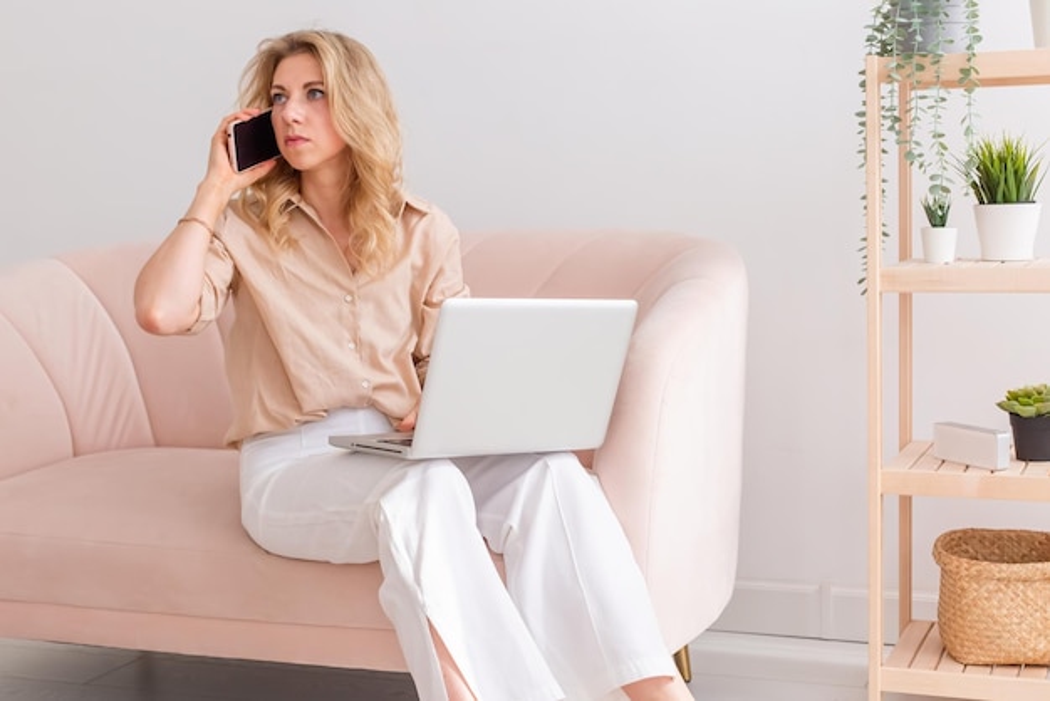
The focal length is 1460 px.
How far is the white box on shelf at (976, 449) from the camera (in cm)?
238.9
